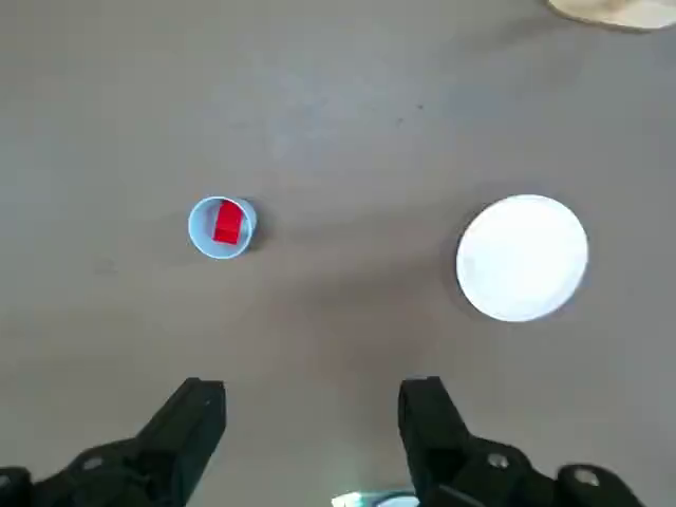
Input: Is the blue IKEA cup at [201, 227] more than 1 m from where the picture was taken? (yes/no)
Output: no
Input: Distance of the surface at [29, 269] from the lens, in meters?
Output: 0.597 m
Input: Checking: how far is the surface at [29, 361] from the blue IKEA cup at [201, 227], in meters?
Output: 0.389 m
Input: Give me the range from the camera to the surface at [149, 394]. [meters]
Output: 0.649 m
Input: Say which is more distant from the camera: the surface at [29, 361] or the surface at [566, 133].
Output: the surface at [29, 361]
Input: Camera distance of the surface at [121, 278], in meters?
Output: 0.600 m
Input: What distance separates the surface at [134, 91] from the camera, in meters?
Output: 0.536 m
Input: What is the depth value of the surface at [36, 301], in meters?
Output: 0.609 m
